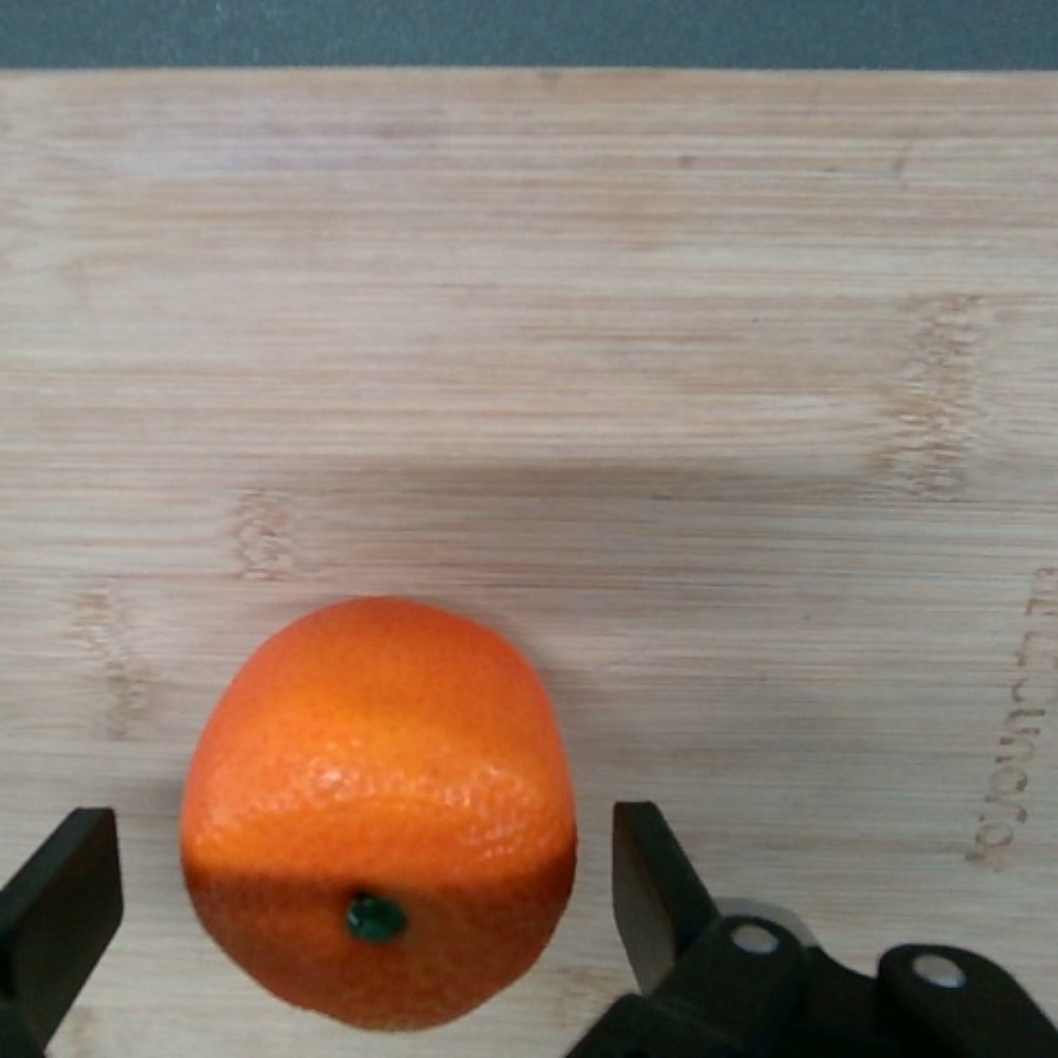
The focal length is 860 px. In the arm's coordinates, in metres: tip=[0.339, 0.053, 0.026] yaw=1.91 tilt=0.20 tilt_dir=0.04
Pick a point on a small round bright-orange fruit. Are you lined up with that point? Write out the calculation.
Small round bright-orange fruit: pixel (378, 836)
Where the gripper would land: (369, 861)
Gap right in the picture ≈ 0.007 m
Gap up in the picture ≈ 0.031 m
Picture right, in the arm's axes = (cos(yaw), sin(yaw)) = (cos(1.91), sin(1.91)) = (-0.333, 0.943)
Picture up, in the arm's axes = (-sin(yaw), cos(yaw)) = (-0.943, -0.333)
Move = gap right · picture right + gap up · picture up = 0.007 · (-0.333, 0.943) + 0.031 · (-0.943, -0.333) = (-0.032, -0.004) m
New position = tip + move = (0.339, 0.053) + (-0.032, -0.004) = (0.307, 0.049) m
Distance to move = √((-0.032)² + (-0.004)²) = 0.032 m
Lined up (within 0.02 m)? 0.032 ≥ 0.02, so no
